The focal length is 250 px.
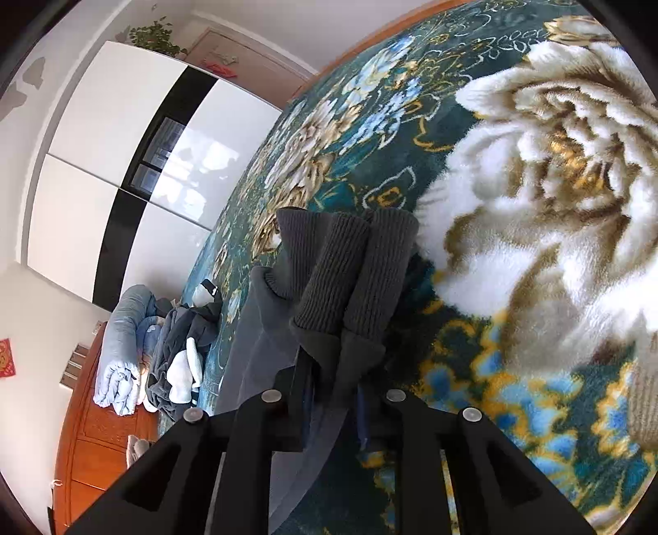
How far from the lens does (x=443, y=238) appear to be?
121 millimetres

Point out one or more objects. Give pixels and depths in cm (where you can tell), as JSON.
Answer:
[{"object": "grey legs", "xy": [255, 362]}, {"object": "blanket", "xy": [535, 206], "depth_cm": 8.2}]

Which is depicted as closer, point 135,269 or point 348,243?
point 348,243

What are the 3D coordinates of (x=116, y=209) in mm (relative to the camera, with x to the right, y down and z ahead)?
(-1548, -543, 1309)

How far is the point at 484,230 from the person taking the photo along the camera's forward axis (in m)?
0.102

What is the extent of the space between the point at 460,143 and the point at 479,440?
0.158 m

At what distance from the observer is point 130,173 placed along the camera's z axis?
1.259 m

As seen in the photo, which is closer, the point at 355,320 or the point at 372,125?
the point at 355,320

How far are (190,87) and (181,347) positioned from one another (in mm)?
1762

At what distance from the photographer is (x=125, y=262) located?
4.946ft

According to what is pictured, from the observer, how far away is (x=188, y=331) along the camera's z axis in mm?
467

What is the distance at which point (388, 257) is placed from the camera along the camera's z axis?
8.8 centimetres

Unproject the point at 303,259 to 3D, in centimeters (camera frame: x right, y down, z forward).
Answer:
(-1.2, -1.2, 12.3)

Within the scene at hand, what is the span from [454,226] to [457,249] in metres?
0.014

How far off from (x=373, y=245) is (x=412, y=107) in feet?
0.611

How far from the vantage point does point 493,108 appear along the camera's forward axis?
0.108 meters

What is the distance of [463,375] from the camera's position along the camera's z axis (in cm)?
9.1

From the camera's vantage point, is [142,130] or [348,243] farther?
[142,130]
